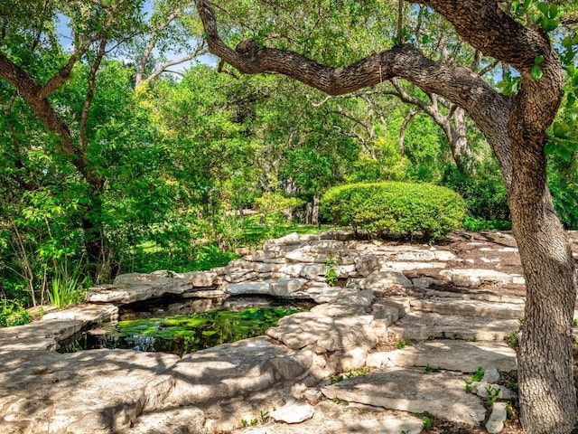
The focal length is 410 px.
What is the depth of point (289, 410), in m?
2.95
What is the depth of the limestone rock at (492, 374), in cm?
328.3
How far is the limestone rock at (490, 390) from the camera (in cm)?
303.7
